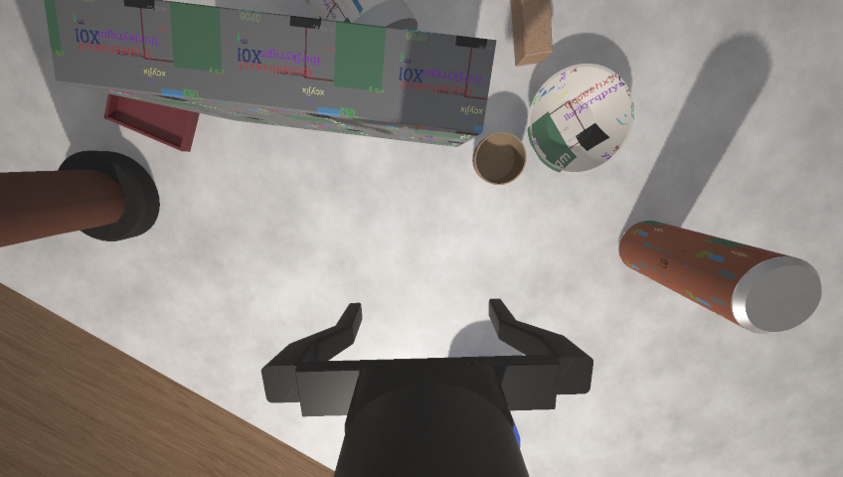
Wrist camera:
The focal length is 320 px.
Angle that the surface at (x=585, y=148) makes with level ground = 39°
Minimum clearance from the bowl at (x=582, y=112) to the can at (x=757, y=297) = 7 cm
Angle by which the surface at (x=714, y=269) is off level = 90°
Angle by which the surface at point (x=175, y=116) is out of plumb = 90°
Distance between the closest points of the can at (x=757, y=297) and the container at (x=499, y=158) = 13 cm
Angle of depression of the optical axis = 76°
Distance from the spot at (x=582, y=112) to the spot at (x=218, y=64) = 29 cm
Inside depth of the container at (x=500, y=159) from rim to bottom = 3 cm
